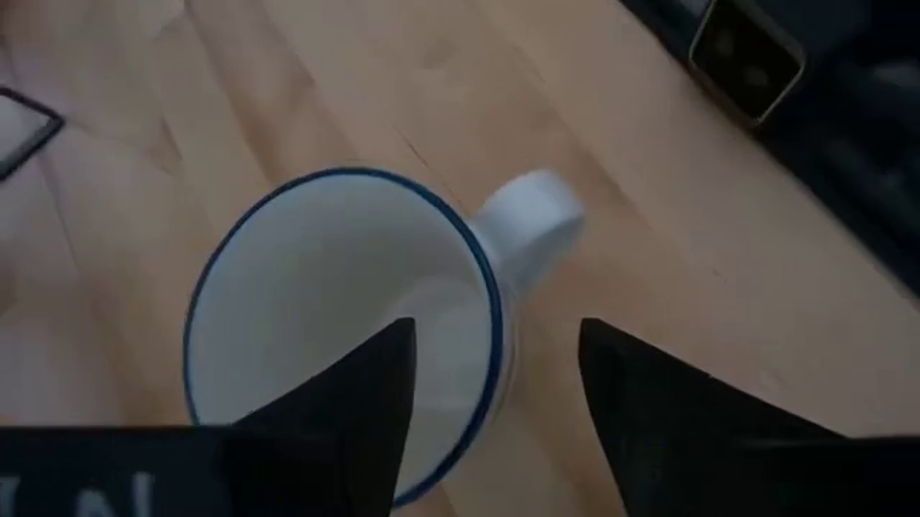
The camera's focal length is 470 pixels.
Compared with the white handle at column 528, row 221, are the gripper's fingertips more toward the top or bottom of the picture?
bottom

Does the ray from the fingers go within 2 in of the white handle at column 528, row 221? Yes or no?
yes

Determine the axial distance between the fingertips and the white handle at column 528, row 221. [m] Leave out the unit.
0.022

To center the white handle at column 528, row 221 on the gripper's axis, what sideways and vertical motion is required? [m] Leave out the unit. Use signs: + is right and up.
(0.007, 0.024)

